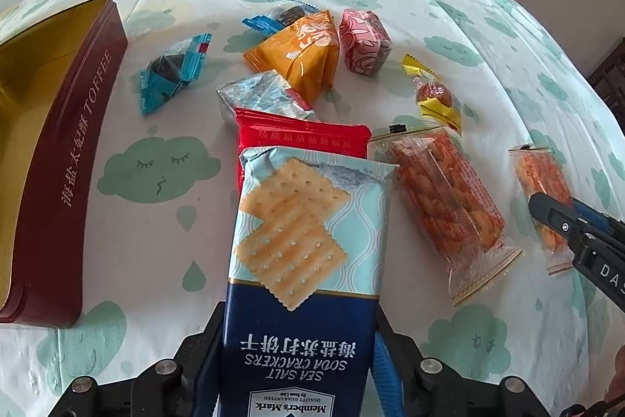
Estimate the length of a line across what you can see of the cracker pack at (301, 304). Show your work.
Actual size ~ 4.9 cm
Opposite edges: (226, 297), (375, 312)
Apparent size = sqrt((375 - 226)**2 + (312 - 297)**2) = 150 px
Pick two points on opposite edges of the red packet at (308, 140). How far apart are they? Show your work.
Actual size ~ 5.3 cm
Opposite edges: (239, 131), (367, 149)
Apparent size = sqrt((367 - 239)**2 + (149 - 131)**2) = 129 px
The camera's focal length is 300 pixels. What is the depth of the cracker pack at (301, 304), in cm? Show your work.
Depth = focal length * actual size / apparent size = 300 * 4.9 / 150 = 9.8 cm
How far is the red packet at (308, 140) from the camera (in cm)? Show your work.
Depth = focal length * actual size / apparent size = 300 * 5.3 / 129 = 12.3 cm
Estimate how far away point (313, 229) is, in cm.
9.4
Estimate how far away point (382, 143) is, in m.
0.157
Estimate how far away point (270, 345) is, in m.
0.089
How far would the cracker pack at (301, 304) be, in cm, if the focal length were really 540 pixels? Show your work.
Depth = focal length * actual size / apparent size = 540 * 4.9 / 150 = 17.6 cm
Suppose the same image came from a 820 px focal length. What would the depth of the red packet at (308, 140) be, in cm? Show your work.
Depth = focal length * actual size / apparent size = 820 * 5.3 / 129 = 33.7 cm
